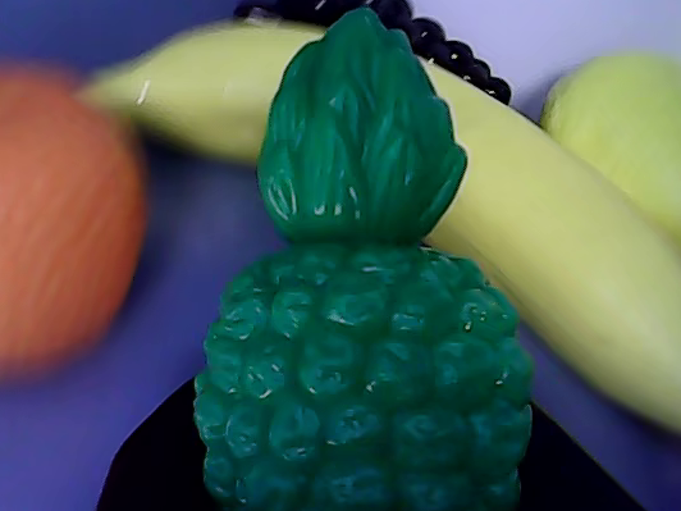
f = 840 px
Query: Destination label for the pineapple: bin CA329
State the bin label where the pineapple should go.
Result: The pineapple should go in bin CA329.
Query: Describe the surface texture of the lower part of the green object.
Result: Rows of shiny, rounded bumps
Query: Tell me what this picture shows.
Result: A shiny green toy pineapple is in front of a yellow banana, with a blurry orange round fruit on the left, a yellow-green fruit on the right and a dark beaded object behind.
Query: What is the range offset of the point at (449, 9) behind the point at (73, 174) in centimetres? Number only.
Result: 15.1
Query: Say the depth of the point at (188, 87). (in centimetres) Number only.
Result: 16.0
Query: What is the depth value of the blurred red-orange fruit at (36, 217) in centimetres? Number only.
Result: 11.3
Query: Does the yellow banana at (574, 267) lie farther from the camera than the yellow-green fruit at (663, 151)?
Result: No
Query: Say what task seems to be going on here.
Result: The robot seems to be handling or approaching toy fruit.
